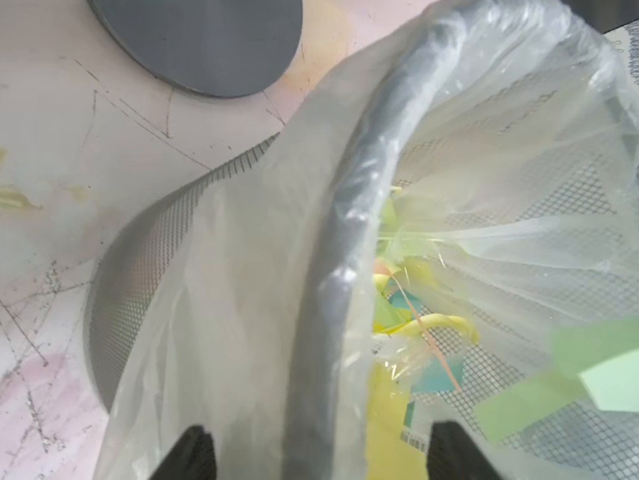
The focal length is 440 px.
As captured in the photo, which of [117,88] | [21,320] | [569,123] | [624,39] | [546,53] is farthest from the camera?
[624,39]

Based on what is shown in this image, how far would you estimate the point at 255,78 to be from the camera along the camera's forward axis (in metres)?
0.370

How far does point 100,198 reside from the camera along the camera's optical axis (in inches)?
11.78

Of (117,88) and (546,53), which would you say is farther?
(117,88)

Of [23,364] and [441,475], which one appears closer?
[441,475]

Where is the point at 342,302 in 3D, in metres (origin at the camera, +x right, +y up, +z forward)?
(0.004, -0.010, 0.077)

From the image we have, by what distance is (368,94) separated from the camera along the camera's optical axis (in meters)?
0.092

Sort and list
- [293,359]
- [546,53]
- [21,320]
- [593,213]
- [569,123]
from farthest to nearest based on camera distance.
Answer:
[21,320] > [593,213] > [569,123] > [546,53] > [293,359]

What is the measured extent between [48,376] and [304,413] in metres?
0.266

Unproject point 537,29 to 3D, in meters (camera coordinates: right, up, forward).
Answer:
(0.069, 0.062, 0.133)

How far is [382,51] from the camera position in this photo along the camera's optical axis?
4.01 inches

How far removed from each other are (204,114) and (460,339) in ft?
0.811

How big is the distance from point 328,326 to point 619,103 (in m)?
0.165

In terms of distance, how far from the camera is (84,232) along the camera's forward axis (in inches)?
11.54

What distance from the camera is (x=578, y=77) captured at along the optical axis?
0.545 ft

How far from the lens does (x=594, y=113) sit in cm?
17.7

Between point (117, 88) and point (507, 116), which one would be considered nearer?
point (507, 116)

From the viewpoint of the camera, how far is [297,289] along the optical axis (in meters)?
0.082

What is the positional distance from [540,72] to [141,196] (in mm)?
264

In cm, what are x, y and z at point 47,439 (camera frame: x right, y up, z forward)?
(-16.4, -11.2, 27.7)

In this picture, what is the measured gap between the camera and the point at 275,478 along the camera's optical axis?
0.258 feet

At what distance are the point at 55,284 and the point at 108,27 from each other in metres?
0.167

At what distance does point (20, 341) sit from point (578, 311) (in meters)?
0.318
